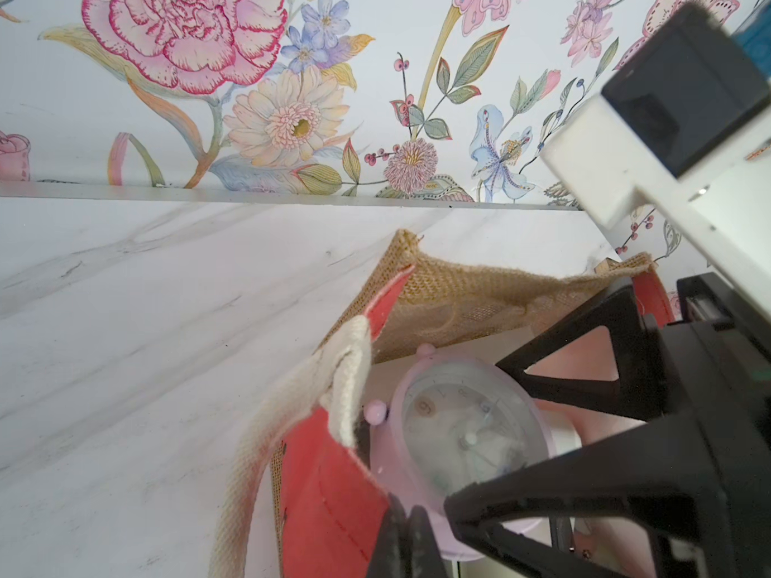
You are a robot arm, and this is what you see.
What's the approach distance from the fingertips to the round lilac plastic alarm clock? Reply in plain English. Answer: 64 millimeters along the approach axis.
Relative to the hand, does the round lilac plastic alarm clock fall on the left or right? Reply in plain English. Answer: Pretty sure it's right.
